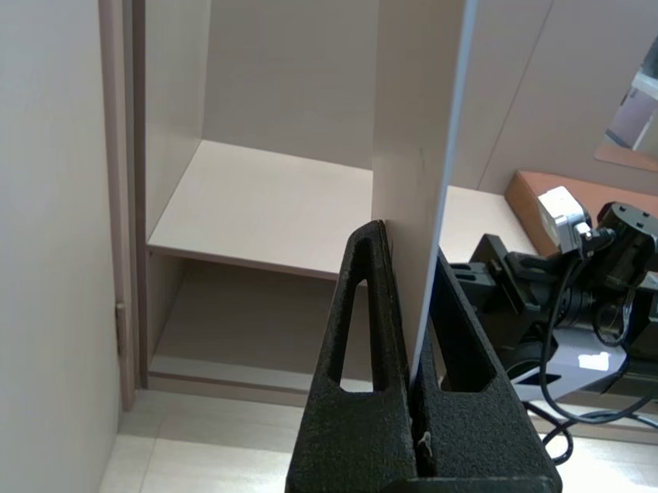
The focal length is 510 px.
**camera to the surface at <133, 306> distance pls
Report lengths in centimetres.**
91

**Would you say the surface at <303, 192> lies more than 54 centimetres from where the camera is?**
Yes.

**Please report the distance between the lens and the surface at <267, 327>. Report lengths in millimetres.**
1222

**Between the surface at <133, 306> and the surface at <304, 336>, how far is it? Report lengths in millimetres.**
446

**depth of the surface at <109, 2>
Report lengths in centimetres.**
62

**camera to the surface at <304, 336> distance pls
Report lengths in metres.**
1.23

